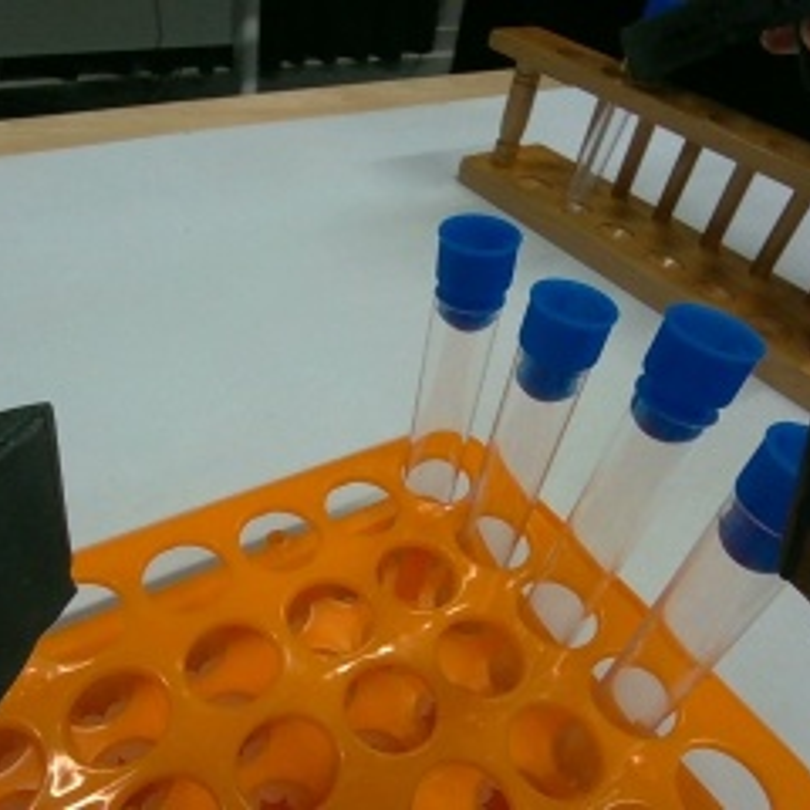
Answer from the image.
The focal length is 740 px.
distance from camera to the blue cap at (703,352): 0.113 m
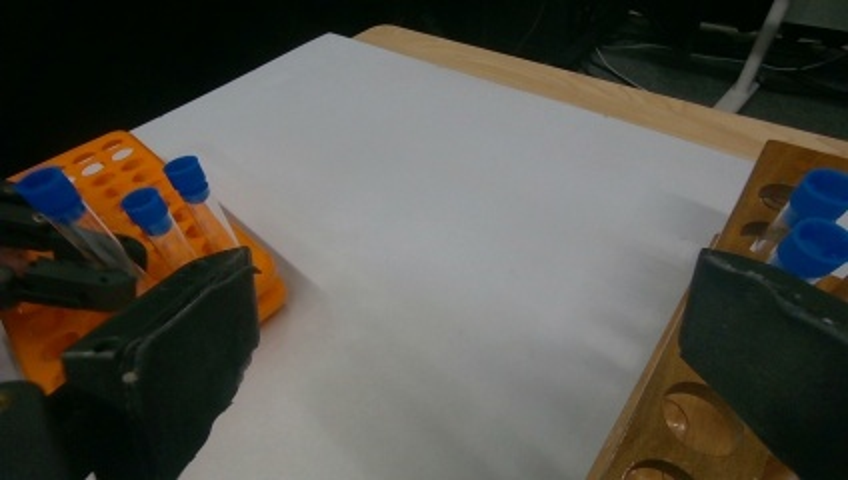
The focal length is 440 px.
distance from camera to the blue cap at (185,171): 0.202 m
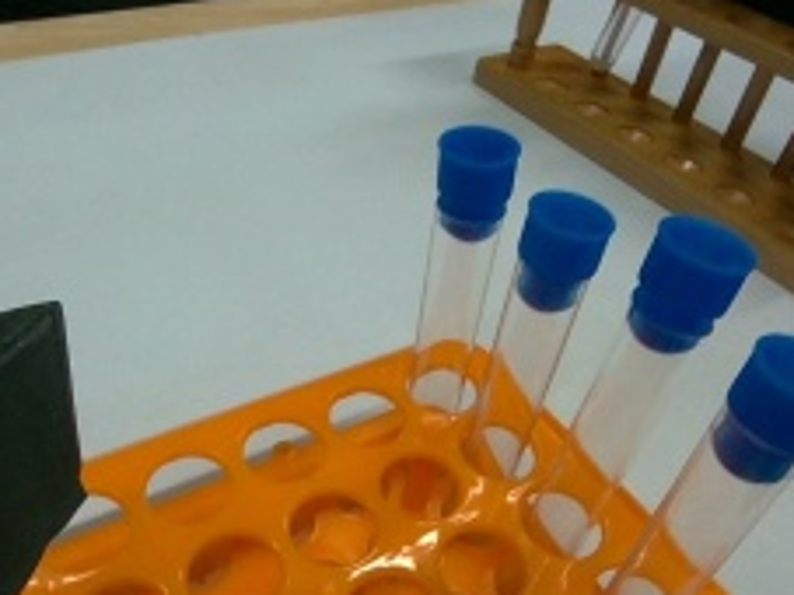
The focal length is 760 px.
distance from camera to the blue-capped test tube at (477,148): 0.150 m
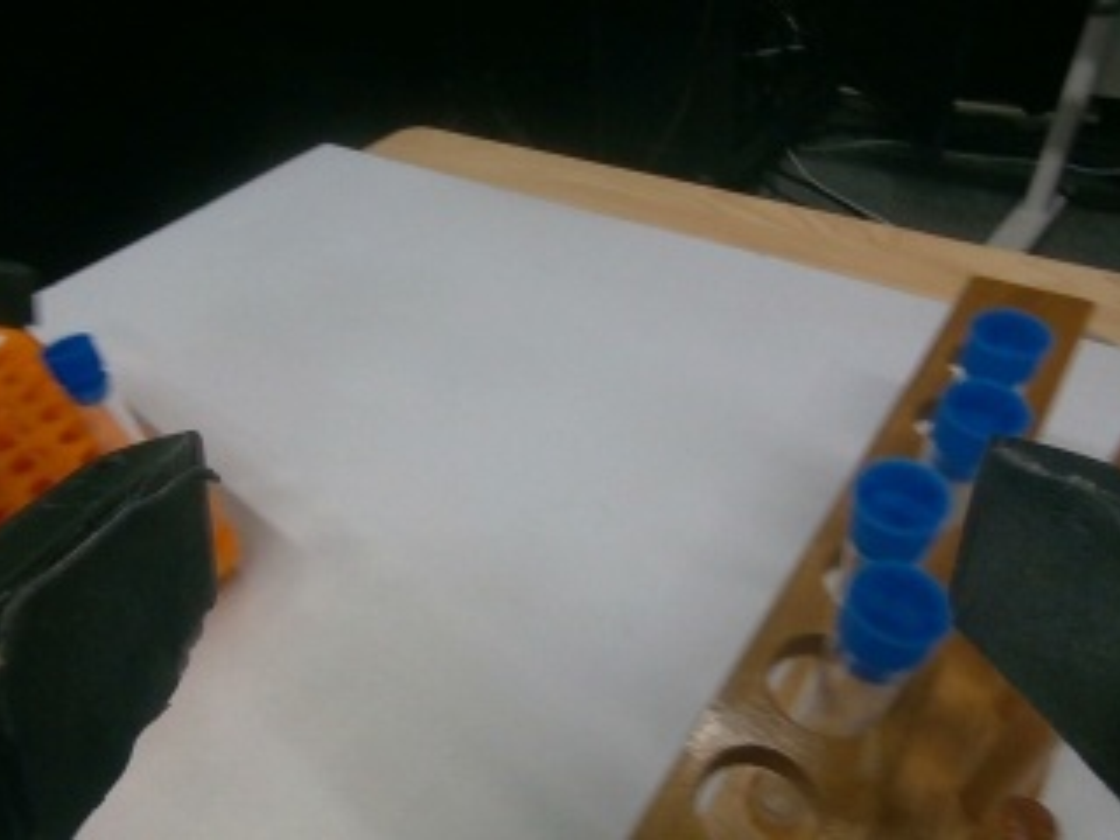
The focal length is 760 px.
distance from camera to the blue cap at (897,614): 0.125 m
